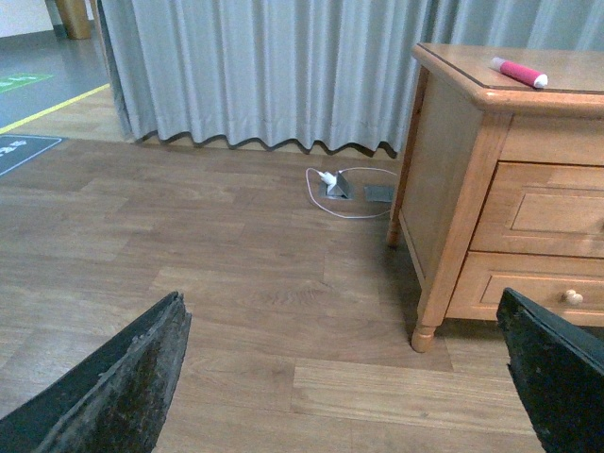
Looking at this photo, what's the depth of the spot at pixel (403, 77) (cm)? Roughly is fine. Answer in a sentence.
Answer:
The spot at pixel (403, 77) lies at roughly 142 cm from the camera.
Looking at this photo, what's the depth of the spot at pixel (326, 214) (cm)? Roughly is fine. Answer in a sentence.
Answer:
The spot at pixel (326, 214) lies at roughly 119 cm from the camera.
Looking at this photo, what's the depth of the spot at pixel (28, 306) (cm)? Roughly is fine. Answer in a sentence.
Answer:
The spot at pixel (28, 306) lies at roughly 83 cm from the camera.
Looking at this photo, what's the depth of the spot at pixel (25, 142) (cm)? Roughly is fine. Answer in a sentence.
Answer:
The spot at pixel (25, 142) lies at roughly 160 cm from the camera.
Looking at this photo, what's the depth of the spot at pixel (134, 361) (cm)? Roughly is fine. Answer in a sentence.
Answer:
The spot at pixel (134, 361) lies at roughly 7 cm from the camera.
